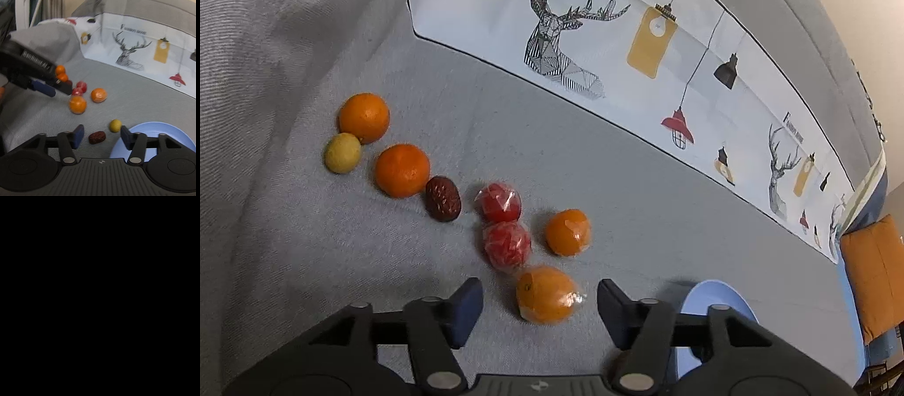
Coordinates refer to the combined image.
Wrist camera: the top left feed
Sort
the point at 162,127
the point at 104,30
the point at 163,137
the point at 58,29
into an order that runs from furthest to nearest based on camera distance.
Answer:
the point at 104,30 > the point at 58,29 > the point at 162,127 > the point at 163,137

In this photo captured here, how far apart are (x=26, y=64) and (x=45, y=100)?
18.2 centimetres

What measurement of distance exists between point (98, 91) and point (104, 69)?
0.169 m

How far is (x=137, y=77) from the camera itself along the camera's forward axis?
0.392 m

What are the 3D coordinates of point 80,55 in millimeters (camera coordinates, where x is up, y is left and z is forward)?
(184, 78, 463)

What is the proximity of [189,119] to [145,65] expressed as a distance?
0.285 metres

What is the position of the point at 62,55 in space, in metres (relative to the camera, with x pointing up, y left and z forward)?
(0.164, 0.136, 0.399)

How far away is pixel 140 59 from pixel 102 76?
0.208 meters

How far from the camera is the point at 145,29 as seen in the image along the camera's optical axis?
0.430m

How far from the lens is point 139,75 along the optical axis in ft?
1.328

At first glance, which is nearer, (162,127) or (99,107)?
(162,127)

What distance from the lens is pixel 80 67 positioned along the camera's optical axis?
1.378 ft

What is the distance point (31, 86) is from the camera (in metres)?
0.202

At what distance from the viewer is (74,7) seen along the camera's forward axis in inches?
28.38

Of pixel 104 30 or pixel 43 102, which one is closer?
pixel 43 102

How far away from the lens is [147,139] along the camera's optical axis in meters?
0.085

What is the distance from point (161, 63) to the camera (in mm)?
420

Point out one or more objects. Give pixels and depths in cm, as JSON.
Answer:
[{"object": "date", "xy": [96, 137], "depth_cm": 19.7}]
